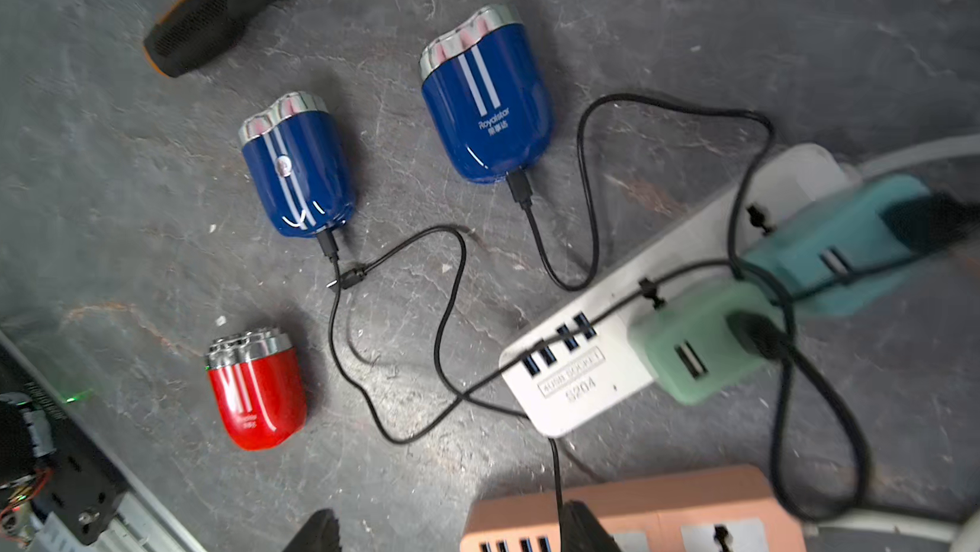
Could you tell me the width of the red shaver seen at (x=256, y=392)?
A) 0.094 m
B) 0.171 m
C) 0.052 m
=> C
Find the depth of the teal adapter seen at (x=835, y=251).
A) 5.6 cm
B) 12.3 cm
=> B
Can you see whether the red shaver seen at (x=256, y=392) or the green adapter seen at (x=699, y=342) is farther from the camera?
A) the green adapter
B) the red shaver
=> B
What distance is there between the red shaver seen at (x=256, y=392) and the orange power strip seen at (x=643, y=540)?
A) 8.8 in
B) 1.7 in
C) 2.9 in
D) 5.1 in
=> A
